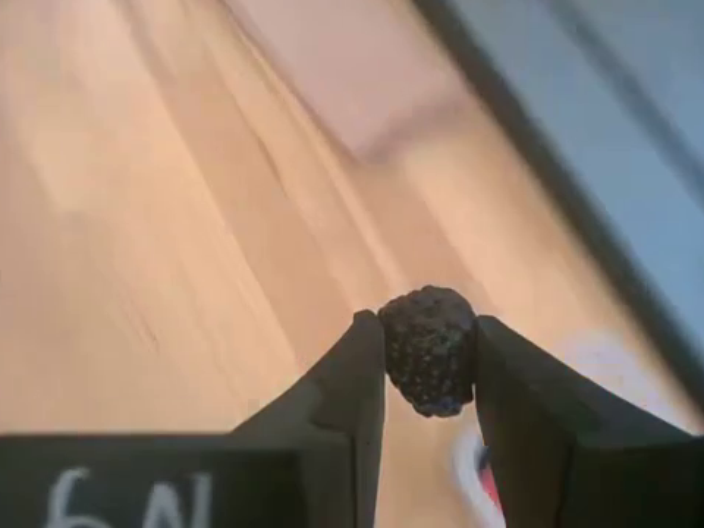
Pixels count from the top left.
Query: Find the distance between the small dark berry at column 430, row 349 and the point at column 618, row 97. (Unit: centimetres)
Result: 45.7 centimetres
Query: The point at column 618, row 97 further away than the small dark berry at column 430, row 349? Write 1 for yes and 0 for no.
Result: 1
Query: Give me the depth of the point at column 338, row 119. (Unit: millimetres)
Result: 373 millimetres
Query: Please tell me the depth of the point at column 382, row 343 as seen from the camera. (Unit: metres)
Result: 0.088 metres
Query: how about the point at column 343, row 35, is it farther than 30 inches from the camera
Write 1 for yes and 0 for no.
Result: 0
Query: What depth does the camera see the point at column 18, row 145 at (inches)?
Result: 13.3 inches
